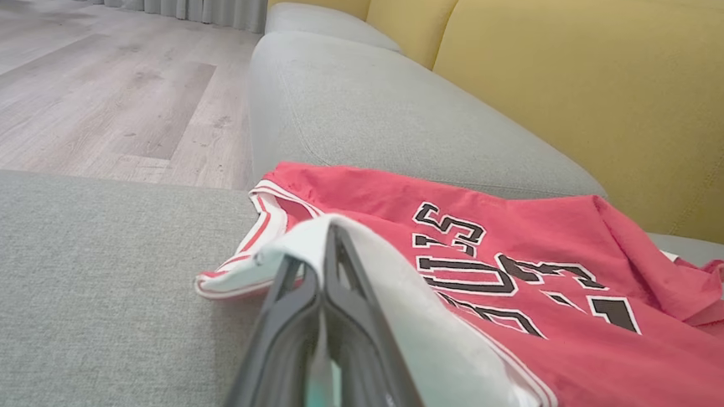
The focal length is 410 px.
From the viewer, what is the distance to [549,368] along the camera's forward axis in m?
0.20

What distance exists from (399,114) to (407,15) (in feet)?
4.58

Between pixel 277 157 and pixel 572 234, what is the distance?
0.45 meters

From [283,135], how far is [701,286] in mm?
549

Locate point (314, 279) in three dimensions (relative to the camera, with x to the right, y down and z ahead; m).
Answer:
(-0.011, 0.017, 0.092)

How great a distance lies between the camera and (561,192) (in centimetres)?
67.8

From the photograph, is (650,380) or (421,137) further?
(421,137)

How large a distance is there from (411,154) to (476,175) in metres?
0.10

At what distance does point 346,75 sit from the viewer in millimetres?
909

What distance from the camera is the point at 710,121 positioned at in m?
0.66

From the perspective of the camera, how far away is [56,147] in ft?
3.37

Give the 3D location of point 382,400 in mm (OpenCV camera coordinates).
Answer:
(3, 31, 65)

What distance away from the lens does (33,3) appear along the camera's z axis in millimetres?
2457

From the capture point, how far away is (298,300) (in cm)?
8.6

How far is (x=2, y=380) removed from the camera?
15.5cm

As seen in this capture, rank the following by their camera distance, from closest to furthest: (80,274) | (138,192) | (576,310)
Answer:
(80,274), (576,310), (138,192)

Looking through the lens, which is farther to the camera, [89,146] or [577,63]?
[89,146]

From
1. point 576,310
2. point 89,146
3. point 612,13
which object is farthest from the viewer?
point 89,146

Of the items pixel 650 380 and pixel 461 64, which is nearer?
pixel 650 380

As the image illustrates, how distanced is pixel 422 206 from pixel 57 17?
9.786 ft

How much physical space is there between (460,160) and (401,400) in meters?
0.60

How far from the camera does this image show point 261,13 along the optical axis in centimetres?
326.2

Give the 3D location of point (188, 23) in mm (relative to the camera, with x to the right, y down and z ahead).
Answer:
(-1345, -1414, 3051)
